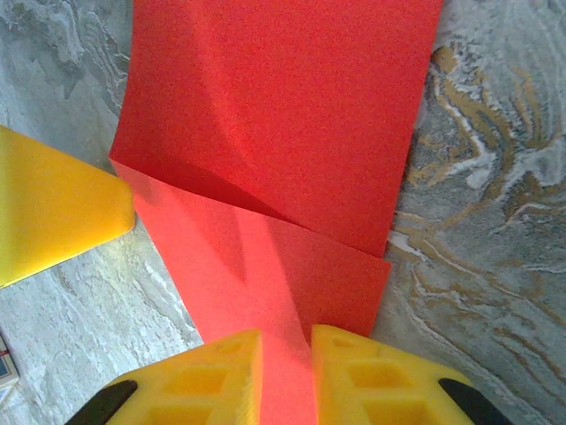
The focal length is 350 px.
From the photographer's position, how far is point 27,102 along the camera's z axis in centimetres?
16.2

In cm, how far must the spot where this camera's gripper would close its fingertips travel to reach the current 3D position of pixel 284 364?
1.3

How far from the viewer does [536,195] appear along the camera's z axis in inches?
2.66

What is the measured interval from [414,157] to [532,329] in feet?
0.142

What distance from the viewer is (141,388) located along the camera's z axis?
2.44 inches

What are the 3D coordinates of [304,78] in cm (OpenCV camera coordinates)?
(0.5, -3.3, 8.4)

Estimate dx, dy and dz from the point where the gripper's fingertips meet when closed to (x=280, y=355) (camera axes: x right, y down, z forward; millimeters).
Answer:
(-2, 7, 9)

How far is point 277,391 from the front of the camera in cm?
10.6

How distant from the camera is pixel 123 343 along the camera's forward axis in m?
0.147

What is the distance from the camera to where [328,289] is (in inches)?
3.51

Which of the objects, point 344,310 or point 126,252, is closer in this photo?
point 344,310

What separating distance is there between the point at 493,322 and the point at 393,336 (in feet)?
0.074

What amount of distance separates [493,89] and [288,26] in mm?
48

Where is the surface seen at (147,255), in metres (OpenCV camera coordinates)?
(-0.052, 0.016, 0.131)

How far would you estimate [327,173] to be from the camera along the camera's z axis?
8.4cm

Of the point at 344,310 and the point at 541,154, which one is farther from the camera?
the point at 344,310

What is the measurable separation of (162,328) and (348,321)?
7.8cm

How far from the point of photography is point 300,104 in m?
0.085

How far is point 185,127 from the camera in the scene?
0.352ft

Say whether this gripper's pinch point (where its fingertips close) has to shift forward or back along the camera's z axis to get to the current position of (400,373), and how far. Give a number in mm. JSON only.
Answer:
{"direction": "back", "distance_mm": 25}

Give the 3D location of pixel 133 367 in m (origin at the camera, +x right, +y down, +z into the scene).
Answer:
(-0.063, 0.065, 0.145)

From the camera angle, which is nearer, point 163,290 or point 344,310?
point 344,310

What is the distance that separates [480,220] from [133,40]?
118 millimetres

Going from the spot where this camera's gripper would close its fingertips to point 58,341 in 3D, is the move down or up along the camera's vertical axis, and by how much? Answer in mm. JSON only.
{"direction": "down", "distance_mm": 31}

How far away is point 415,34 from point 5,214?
9.4cm

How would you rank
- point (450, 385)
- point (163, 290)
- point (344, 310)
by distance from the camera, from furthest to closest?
point (163, 290)
point (344, 310)
point (450, 385)

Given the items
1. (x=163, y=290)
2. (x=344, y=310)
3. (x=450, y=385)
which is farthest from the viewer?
(x=163, y=290)
